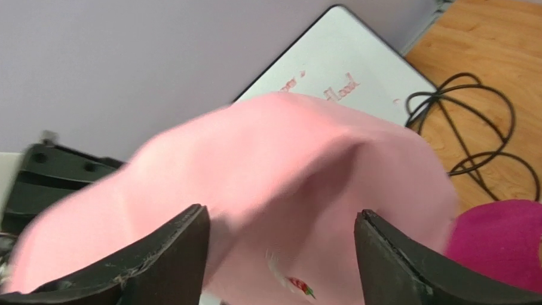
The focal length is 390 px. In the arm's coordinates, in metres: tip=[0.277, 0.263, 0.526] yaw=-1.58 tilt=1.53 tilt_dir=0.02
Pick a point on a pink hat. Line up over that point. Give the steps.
Pink hat: at (285, 160)
Going straight down, the gripper lands at: (283, 213)
Error right in the picture: about 0.010 m
Error up in the picture: about 0.013 m
Picture right, in the arm's axes = (cos(yaw), sin(yaw)) = (cos(-1.58), sin(-1.58)) = (-0.009, -1.000)
Picture up, in the arm's axes = (-sin(yaw), cos(yaw)) = (1.000, -0.009)
Move = error right * picture right + error up * picture up = 0.010 * (-0.009, -1.000) + 0.013 * (1.000, -0.009) = (0.013, -0.010) m
Target = tip + move = (0.277, 0.263) + (0.013, -0.010) = (0.290, 0.253) m
Length of the move = sqrt(0.013^2 + (-0.010)^2) = 0.016 m
Lined up before moving (within 0.02 m)? 0.016 < 0.02, so yes
